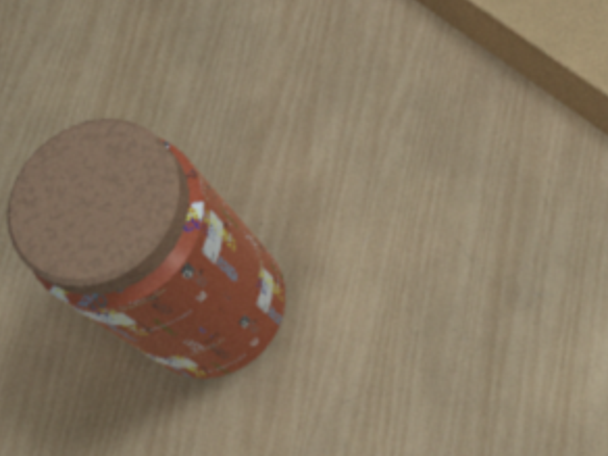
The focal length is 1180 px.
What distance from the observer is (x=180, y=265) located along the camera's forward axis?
1.429ft

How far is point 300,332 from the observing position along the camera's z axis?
543 millimetres

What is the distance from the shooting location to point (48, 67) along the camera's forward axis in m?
0.63

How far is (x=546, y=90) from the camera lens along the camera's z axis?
0.55 m

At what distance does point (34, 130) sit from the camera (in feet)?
2.02

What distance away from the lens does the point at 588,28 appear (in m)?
0.51

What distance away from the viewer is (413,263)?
0.54m

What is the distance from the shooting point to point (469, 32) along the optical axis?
1.854 ft

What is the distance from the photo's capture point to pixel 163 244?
423 mm
